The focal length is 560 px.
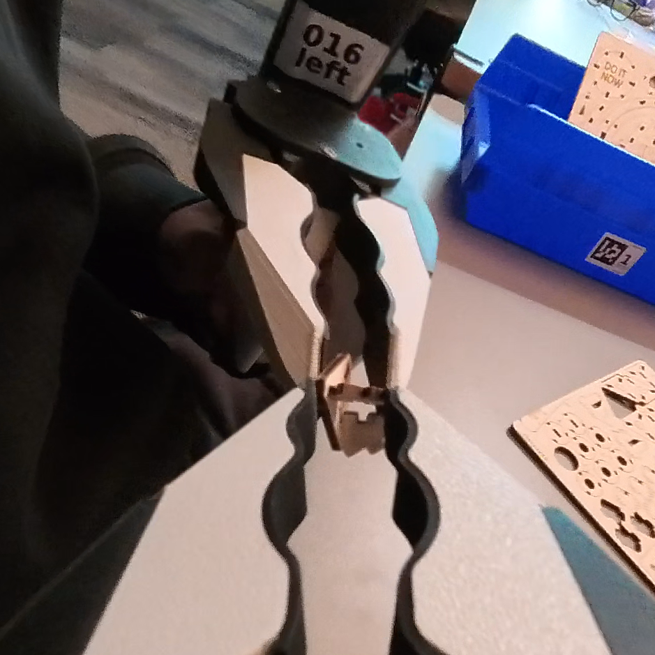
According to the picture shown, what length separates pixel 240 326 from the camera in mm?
225

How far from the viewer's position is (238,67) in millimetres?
2578

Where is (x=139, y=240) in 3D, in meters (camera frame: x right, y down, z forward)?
(-0.089, -0.037, 0.290)

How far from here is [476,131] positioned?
0.539m

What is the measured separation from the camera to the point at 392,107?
7.102 feet

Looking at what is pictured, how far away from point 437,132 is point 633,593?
63.0 cm

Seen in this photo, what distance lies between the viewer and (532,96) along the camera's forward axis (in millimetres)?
635

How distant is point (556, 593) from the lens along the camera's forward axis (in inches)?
2.75

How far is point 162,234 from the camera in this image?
0.285m

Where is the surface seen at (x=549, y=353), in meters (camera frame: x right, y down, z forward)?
(0.163, 0.024, 0.409)

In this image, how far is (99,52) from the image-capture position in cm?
222.5

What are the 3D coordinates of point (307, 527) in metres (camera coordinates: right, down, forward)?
(-0.009, 0.092, 0.240)

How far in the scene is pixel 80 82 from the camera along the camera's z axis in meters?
2.022
